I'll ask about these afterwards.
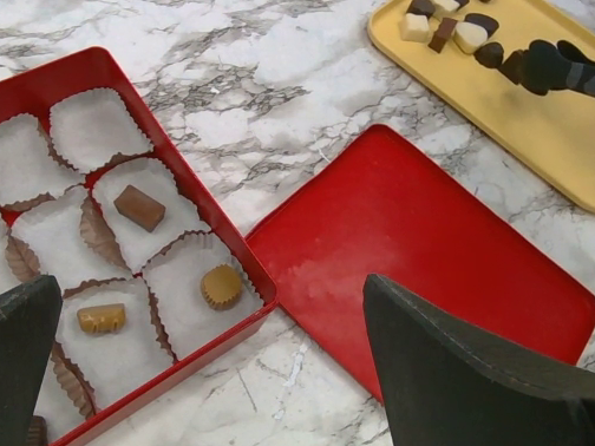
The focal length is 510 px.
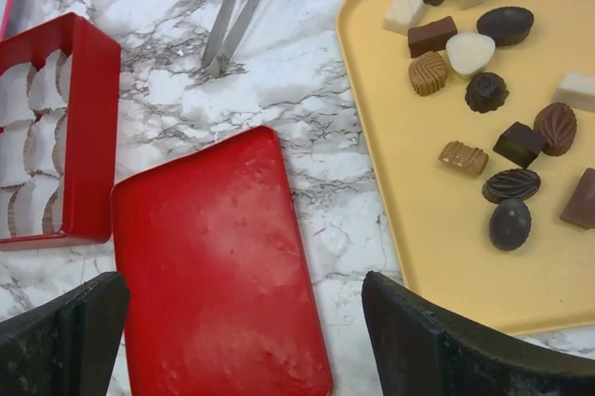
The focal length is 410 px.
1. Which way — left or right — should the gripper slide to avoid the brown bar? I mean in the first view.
right
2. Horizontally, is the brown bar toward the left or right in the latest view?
right
